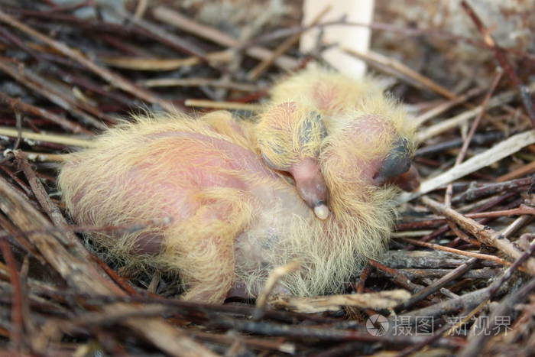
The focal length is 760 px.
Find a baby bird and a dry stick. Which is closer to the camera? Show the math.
Baby bird: pixel (244, 192), depth ≈ 21.0 cm
Dry stick: pixel (465, 149), depth ≈ 25.0 cm
Comparison: 21.0 < 25.0
Answer: baby bird
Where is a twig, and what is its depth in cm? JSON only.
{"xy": [216, 36], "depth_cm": 29.8}
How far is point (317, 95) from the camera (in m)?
0.244
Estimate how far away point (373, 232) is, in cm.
21.5
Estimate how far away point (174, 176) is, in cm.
20.6
